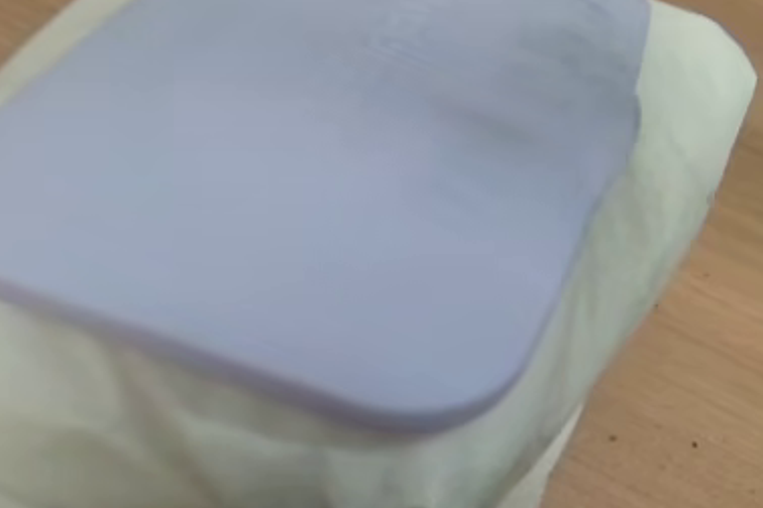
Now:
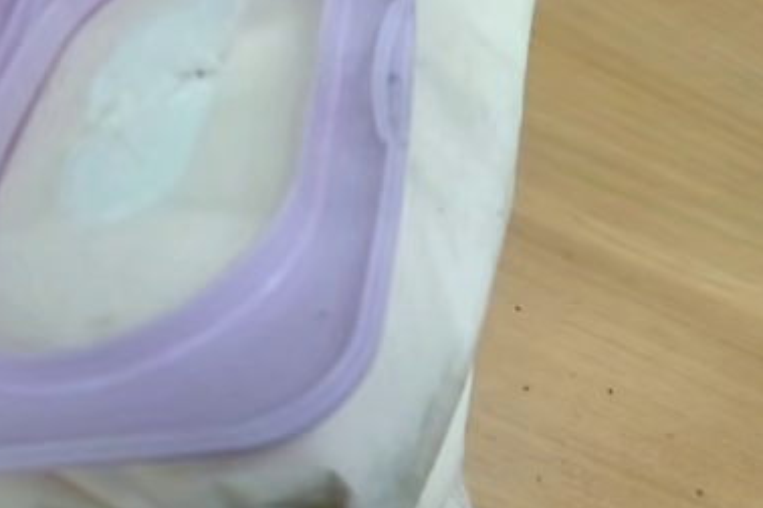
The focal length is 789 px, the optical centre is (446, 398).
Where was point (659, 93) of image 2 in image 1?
[747, 146]
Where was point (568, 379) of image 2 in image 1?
[653, 431]
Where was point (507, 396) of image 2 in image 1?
[593, 445]
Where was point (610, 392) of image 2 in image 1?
[694, 445]
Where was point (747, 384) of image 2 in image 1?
out of view
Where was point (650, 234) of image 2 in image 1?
[737, 288]
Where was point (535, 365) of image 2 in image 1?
[621, 416]
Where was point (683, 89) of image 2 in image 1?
out of view
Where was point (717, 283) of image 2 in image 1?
out of view
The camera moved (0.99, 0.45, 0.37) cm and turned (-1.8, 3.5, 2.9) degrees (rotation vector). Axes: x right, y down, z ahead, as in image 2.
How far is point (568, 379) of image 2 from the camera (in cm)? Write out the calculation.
Match in image 1: (653, 431)
Lens distortion: small
Without the rotation = (653, 431) rotated by (1.8, -3.5, -2.9) degrees = (603, 397)
Parallax in x = 603 - 568 = 35 px
Pixels from centre = 603 - 446 = 157 px
Depth = (focal length · move right - pixels from centre · move ahead) / parallax = (789 · 0.99 - 157 · 0.37) / 35 = (781.11 - 58.09) / 35 = 723.02 / 35 = 20.7 cm
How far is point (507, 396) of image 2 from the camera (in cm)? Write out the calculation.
Match in image 1: (593, 445)
Lens distortion: small
Without the rotation = (593, 445) rotated by (1.8, -3.5, -2.9) degrees = (545, 414)
Parallax in x = 545 - 507 = 38 px
Pixels from centre = 545 - 446 = 99 px
Depth = (focal length · move right - pixels from centre · move ahead) / parallax = (789 · 0.99 - 99 · 0.37) / 38 = (781.11 - 36.63) / 38 = 744.48 / 38 = 19.6 cm
